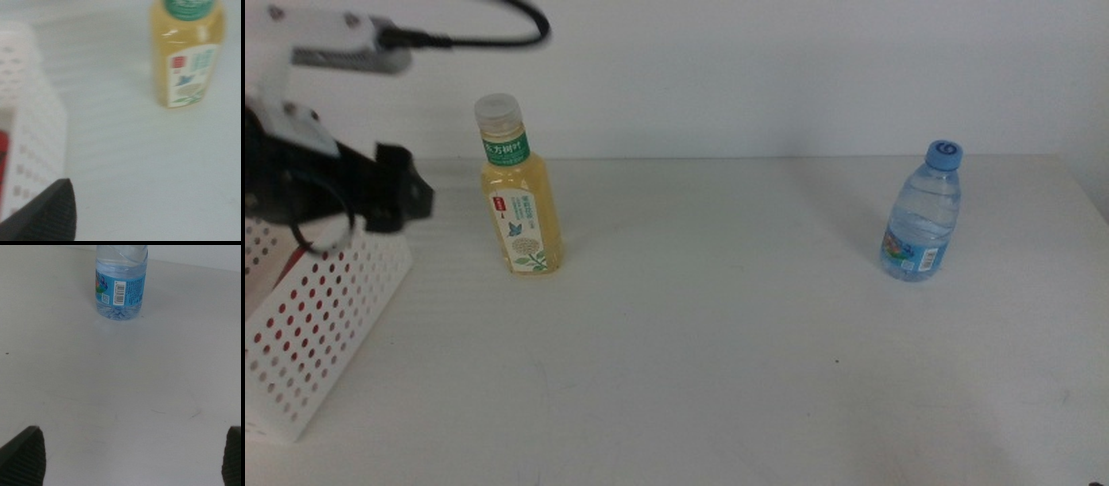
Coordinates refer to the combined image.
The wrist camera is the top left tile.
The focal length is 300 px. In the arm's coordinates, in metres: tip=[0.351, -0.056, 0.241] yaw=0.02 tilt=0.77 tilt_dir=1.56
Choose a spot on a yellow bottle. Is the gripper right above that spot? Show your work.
Yellow bottle: at (191, 54)
Where the gripper would land: (164, 231)
Gap right in the picture ≈ 0.024 m
Gap up in the picture ≈ 0.126 m
Picture right, in the arm's axes = (cos(yaw), sin(yaw)) = (cos(0.02), sin(0.02)) = (1.000, 0.020)
Picture up, in the arm's axes = (-sin(yaw), cos(yaw)) = (-0.020, 1.000)
Move = gap right × picture right + gap up × picture up = 0.024 × (1.000, 0.020) + 0.126 × (-0.020, 1.000) = (0.021, 0.126) m
Target = tip + move = (0.351, -0.056) + (0.021, 0.126) = (0.372, 0.070) m
Length of the move = √(0.021² + 0.126²) = 0.128 m
Lined up (within 0.02 m)? 0.128 ≥ 0.02, so no
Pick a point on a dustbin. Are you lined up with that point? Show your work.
Dustbin: at (34, 114)
Where the gripper would land: (164, 231)
Gap right in the picture ≈ -0.106 m
Gap up in the picture ≈ 0.087 m
Picture right, in the arm's axes = (cos(yaw), sin(yaw)) = (cos(0.02), sin(0.02)) = (1.000, 0.020)
Picture up, in the arm's axes = (-sin(yaw), cos(yaw)) = (-0.020, 1.000)
Move = gap right × picture right + gap up × picture up = -0.106 × (1.000, 0.020) + 0.087 × (-0.020, 1.000) = (-0.108, 0.085) m
Target = tip + move = (0.351, -0.056) + (-0.108, 0.085) = (0.243, 0.029) m
Length of the move = √((-0.108)² + 0.085²) = 0.137 m
Lined up (within 0.02 m)? 0.137 ≥ 0.02, so no
